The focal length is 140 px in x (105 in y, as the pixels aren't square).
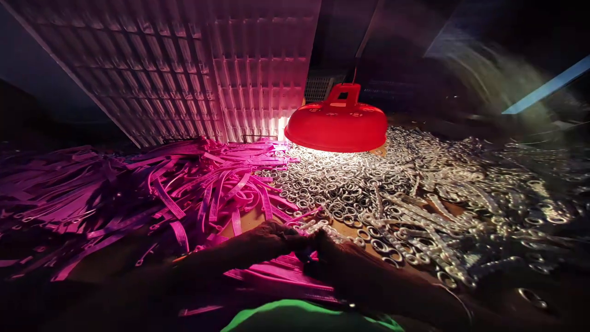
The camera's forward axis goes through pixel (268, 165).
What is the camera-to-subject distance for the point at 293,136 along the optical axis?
0.378 m

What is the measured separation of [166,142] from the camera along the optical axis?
1.991 ft

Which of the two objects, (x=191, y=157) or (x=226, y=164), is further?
(x=191, y=157)

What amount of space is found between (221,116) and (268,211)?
466 mm

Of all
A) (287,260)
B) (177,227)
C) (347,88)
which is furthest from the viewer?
(177,227)

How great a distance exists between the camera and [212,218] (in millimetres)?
362

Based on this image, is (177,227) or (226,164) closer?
(177,227)

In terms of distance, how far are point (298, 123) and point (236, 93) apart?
0.273 meters

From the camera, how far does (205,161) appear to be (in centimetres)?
52.2

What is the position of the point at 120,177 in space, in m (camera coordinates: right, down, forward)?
(-0.493, 0.055, 0.476)

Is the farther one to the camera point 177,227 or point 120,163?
point 120,163

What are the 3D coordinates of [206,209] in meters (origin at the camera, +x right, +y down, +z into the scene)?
(-0.168, 0.158, 0.386)

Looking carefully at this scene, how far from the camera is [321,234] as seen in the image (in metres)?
0.203

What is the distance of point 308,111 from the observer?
0.358 meters

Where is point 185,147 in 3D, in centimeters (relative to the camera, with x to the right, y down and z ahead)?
(-34.0, -9.6, 58.5)

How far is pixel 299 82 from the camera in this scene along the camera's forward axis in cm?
44.3

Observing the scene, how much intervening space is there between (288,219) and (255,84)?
0.539m

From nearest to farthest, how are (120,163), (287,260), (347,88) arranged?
1. (287,260)
2. (347,88)
3. (120,163)

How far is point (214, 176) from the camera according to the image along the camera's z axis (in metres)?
0.451

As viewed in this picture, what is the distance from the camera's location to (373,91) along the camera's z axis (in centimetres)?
202.0

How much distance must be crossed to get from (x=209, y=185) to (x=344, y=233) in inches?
15.91

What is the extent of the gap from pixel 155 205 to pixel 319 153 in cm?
57.0

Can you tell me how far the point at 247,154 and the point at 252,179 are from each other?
0.481 feet
